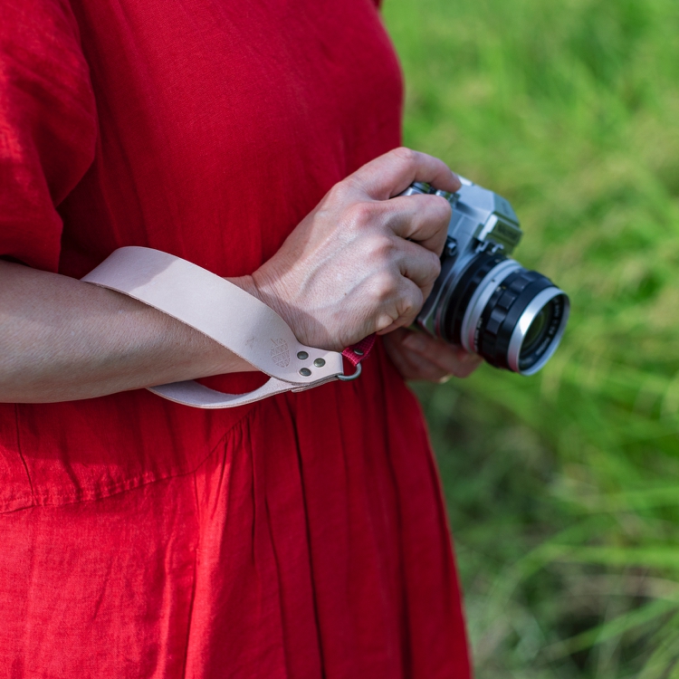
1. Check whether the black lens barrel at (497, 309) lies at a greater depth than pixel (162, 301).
Yes.
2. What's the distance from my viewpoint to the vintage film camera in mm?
713
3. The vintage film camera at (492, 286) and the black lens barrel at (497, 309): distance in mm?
16
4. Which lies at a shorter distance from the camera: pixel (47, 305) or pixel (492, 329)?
pixel (47, 305)
